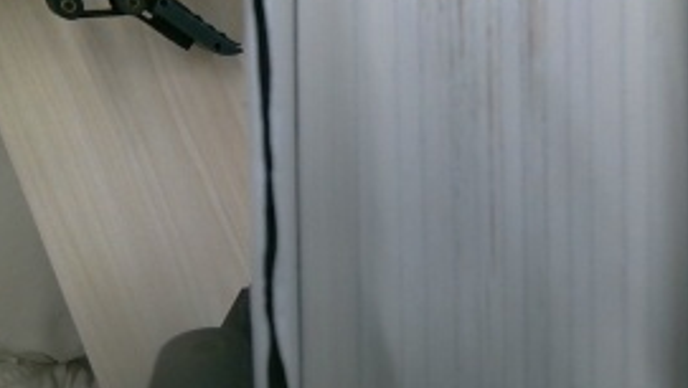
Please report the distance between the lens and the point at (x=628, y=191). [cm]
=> 6.1
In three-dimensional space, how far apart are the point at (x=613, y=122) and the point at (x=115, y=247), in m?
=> 0.248
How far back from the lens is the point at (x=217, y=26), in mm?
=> 267
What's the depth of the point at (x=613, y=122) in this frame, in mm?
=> 61
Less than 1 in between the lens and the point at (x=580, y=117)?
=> No.
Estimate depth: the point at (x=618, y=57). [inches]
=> 2.4
